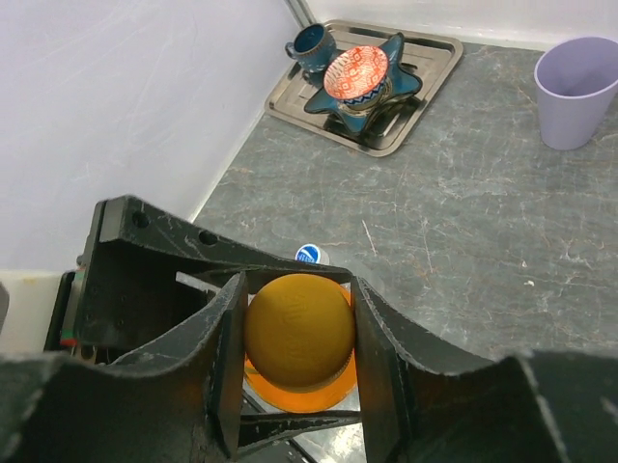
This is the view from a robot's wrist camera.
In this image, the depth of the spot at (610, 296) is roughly 43.4 cm.
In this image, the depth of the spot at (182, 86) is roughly 74.5 cm.
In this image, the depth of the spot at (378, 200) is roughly 62.0 cm.
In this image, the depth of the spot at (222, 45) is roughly 77.3 cm.
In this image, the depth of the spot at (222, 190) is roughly 80.0 cm.
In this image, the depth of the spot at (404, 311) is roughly 53.5 cm.
